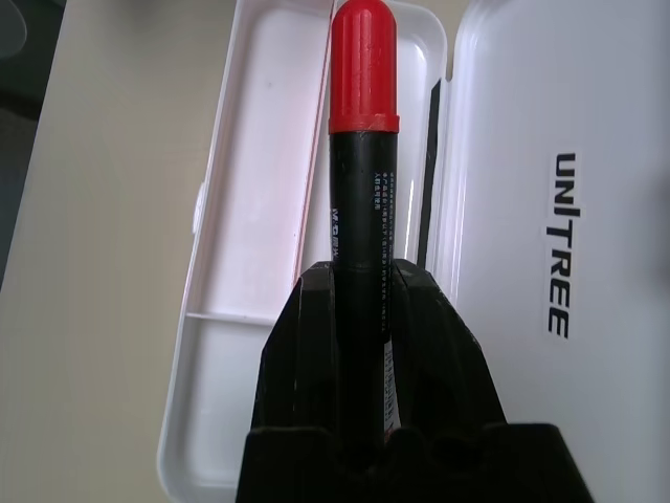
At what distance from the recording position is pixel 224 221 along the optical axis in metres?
0.159

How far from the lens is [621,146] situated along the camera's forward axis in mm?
102

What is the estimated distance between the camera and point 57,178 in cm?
15.7

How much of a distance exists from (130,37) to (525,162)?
16.0 centimetres

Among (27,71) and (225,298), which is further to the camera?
(27,71)

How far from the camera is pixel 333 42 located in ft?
0.348

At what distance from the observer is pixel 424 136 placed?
6.70 inches

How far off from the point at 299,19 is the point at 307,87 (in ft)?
0.104

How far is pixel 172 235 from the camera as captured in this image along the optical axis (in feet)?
0.523

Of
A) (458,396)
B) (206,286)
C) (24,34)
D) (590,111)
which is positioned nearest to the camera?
(458,396)

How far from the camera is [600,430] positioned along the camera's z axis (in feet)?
0.307

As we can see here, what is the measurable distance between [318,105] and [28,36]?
0.265m

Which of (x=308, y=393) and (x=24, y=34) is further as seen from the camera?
(x=24, y=34)

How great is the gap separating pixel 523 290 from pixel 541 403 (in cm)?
3.2

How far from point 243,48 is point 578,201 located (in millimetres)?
139

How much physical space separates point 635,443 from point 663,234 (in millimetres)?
45

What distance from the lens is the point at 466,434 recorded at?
0.215 ft

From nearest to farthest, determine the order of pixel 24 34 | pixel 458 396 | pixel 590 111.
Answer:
pixel 458 396 → pixel 590 111 → pixel 24 34

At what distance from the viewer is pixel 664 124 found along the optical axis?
9.1 cm

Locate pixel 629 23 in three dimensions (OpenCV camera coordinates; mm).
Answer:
(78, -59, 105)

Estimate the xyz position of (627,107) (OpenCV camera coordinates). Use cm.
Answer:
(7.4, -3.6, 10.2)

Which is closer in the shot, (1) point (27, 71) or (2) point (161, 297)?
(2) point (161, 297)

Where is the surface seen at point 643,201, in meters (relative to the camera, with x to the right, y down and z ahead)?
(0.072, -0.011, 0.094)
